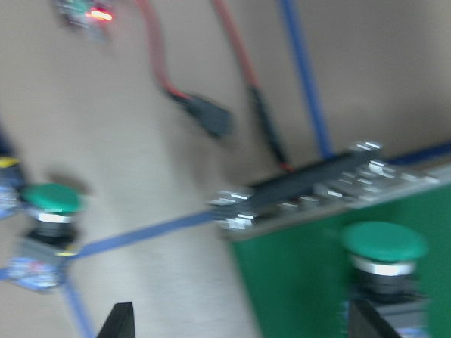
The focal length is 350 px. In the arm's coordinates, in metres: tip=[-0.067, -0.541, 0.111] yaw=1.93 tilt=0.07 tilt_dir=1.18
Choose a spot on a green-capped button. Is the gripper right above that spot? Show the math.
Green-capped button: at (377, 241)
Spot straight below the gripper: (218, 227)
Gap right in the picture ≈ 0.091 m
Gap up in the picture ≈ 0.012 m (measured parallel to the ground, though from here the point appears below the landing spot)
Picture right, in the arm's axes = (cos(yaw), sin(yaw)) = (cos(1.93), sin(1.93)) = (-0.352, 0.936)
Picture up, in the arm's axes = (-sin(yaw), cos(yaw)) = (-0.936, -0.352)
Move = gap right × picture right + gap up × picture up = 0.091 × (-0.352, 0.936) + 0.012 × (-0.936, -0.352) = (-0.043, 0.081) m
New position = tip + move = (-0.067, -0.541) + (-0.043, 0.081) = (-0.110, -0.460) m
Distance to move = √((-0.043)² + 0.081²) = 0.092 m
Lined up (within 0.02 m)? 0.092 ≥ 0.02, so no
